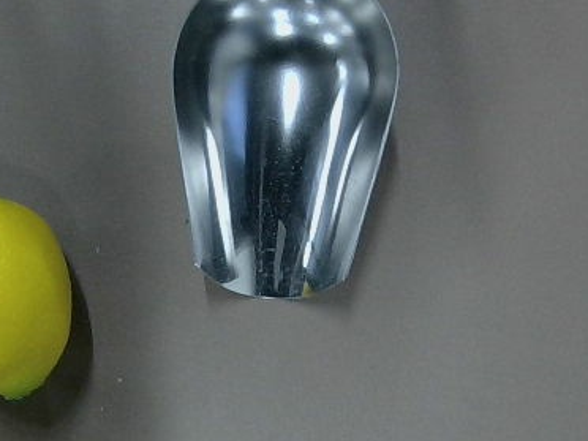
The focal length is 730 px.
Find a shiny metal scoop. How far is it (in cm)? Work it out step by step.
Position in the image: (286, 52)
Opposite edges: (176, 98), (394, 98)
Span in pixels = 394 - 176 = 218 px
Real span ≈ 9.6 cm
Depth = focal length · real span / span in pixels = 730 · 9.6 / 218 = 32.1 cm
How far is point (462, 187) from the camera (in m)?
0.354
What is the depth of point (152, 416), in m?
0.360
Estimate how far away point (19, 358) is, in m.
0.308
